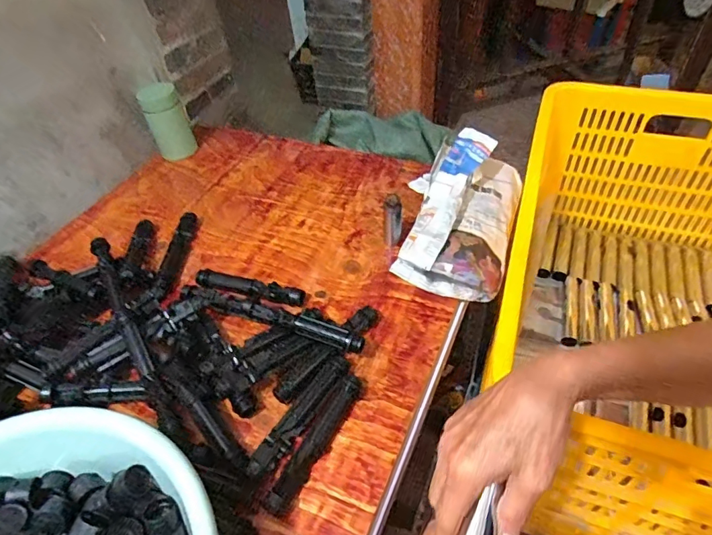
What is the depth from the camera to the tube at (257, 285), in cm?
58.5
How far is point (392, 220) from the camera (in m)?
0.61
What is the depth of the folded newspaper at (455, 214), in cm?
62.1
